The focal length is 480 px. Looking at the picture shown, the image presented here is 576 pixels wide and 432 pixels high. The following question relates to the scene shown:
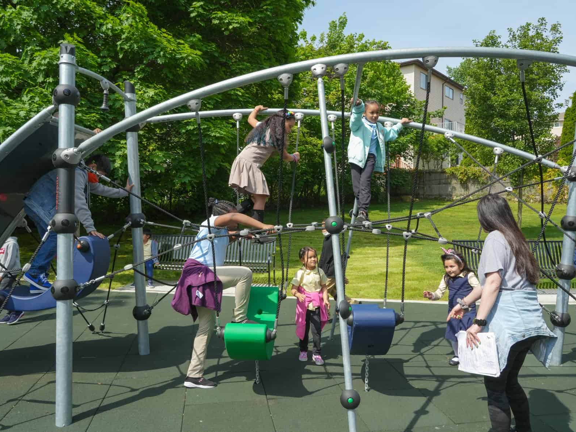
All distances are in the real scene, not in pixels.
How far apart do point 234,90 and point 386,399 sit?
9271 millimetres

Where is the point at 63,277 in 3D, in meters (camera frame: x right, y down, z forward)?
(-1.84, 0.51, 4.00)

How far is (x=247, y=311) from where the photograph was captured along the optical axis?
15.8 feet

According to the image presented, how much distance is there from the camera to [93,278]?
4.69 metres

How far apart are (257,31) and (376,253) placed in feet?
23.4

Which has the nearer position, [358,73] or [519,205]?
[358,73]

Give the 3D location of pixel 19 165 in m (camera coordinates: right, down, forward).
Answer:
(-2.70, -0.51, 4.89)

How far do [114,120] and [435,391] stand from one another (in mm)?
9697

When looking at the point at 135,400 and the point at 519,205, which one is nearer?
the point at 135,400

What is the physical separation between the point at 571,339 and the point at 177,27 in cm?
1128

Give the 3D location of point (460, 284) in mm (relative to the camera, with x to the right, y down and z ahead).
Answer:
(1808, 719, 5036)

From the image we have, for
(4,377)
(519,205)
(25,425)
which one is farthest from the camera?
(519,205)

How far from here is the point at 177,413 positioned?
3954mm

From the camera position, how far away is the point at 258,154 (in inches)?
189

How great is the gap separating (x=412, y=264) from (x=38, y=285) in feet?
31.2

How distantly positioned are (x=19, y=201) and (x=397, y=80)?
25724mm

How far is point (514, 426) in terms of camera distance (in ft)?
12.1

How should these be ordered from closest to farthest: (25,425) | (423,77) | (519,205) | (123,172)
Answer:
(25,425) < (123,172) < (519,205) < (423,77)

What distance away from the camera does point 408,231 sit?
4.16 m

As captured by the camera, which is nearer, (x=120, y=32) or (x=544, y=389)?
(x=544, y=389)

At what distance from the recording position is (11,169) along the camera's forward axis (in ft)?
16.0

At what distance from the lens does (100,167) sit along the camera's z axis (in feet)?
17.2

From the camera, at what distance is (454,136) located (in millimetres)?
5713
